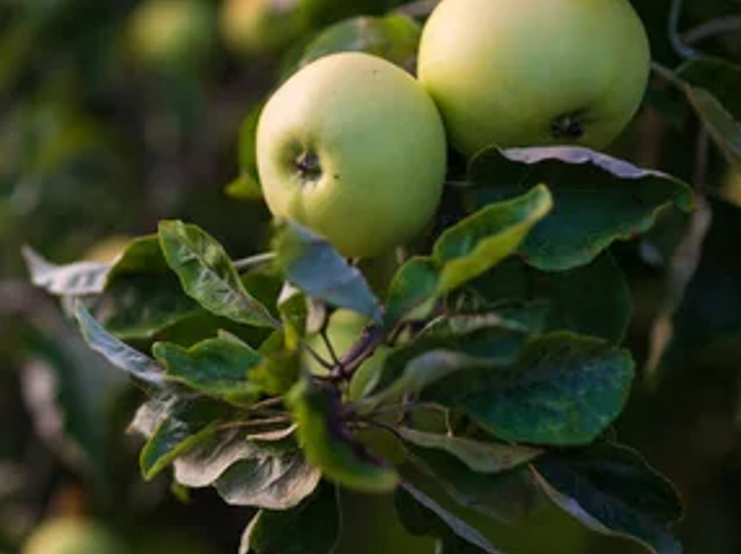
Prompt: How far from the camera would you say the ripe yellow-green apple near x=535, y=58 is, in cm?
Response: That's 72.2 cm.

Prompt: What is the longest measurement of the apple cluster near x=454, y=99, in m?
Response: 0.124 m end to end.

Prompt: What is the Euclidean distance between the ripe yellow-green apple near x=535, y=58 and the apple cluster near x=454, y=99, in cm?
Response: They're about 3.0 cm apart.

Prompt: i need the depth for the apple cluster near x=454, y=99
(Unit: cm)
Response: That's 73.7 cm.

